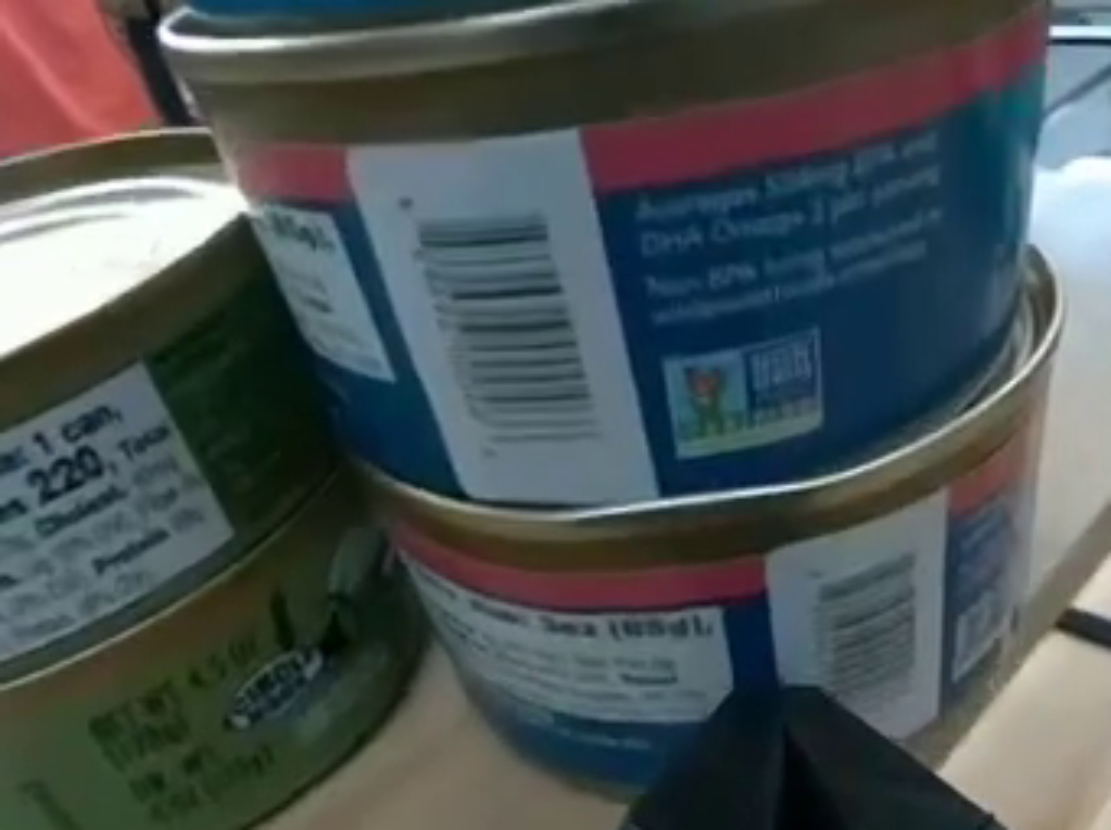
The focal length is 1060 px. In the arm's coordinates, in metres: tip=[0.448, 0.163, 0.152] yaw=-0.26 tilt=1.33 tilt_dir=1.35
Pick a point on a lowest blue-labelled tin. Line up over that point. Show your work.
Lowest blue-labelled tin: at (747, 626)
Going straight down, the gripper lands at: (784, 739)
Offset right in the picture ≈ -0.002 m
Offset up in the picture ≈ 0.004 m
Picture right, in the arm's axes = (cos(yaw), sin(yaw)) = (cos(-0.26), sin(-0.26)) = (0.966, -0.257)
Picture up, in the arm's axes = (-sin(yaw), cos(yaw)) = (0.257, 0.966)
Move = offset right * picture right + offset up * picture up = -0.002 * (0.966, -0.257) + 0.004 * (0.257, 0.966) = (-0.001, 0.004) m
Target = tip + move = (0.448, 0.163) + (-0.001, 0.004) = (0.447, 0.167) m
Length of the move = sqrt((-0.001)^2 + 0.004^2) = 0.004 m
Already lined up (within 0.02 m)? 0.004 < 0.02, so yes
